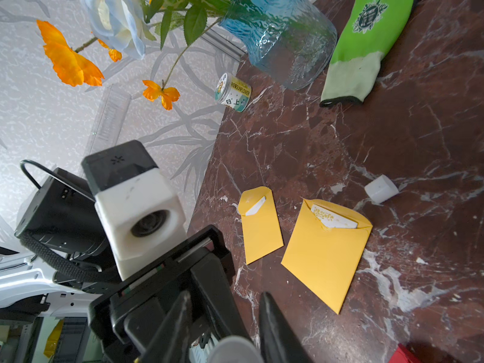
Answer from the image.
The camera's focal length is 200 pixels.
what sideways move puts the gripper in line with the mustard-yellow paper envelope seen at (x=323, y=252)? Right by 14.0cm.
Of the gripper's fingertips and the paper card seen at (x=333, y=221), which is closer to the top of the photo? The paper card seen at (x=333, y=221).
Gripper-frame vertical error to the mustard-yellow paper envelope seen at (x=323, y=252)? Down by 12.3cm.
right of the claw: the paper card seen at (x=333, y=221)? Yes.
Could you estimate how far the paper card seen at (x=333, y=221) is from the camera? 28.5cm.
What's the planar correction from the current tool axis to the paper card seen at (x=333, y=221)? Right by 15.3cm, then down by 8.4cm.
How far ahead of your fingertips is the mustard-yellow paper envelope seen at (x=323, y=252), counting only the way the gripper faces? 15.5cm.
